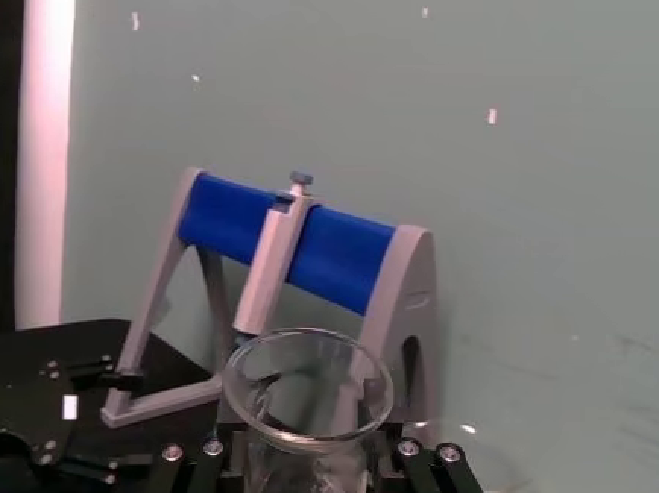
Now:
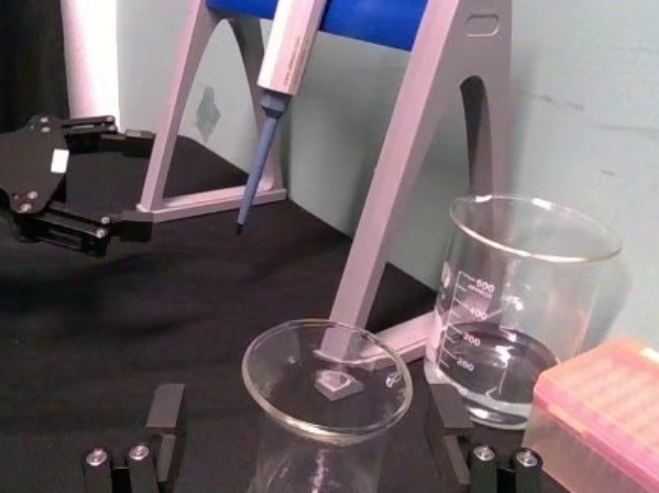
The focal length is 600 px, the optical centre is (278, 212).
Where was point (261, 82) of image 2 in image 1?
[238, 324]
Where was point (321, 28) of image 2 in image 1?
[286, 280]
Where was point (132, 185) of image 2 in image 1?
hidden
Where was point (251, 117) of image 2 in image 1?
[202, 313]
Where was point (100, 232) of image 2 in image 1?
[110, 478]
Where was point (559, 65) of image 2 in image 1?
[472, 315]
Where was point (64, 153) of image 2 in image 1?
[73, 399]
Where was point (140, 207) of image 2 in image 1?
[105, 411]
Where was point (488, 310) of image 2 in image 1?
out of view
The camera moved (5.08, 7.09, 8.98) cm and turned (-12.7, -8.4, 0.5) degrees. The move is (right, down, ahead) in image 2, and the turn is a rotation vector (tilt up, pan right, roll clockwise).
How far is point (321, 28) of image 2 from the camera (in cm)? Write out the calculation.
In image 1: (286, 280)
Lens distortion: small
Corrected for the turn = (286, 280) rotated by (12.7, 8.4, -0.5) degrees = (375, 146)
Shift in y = 146 - 28 = 118 px
Pixels from centre = 146 - 212 = -66 px
Depth = (focal length * move down - pixels from centre * move ahead) / shift = (600 * 7.09 - (-66) * 8.98) / 118 = (4254 - (-592.68)) / 118 = 4846.68 / 118 = 41.1 cm
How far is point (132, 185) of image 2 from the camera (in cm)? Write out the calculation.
In image 1: hidden, so can't triangulate
Depth ≈ 66.7 cm
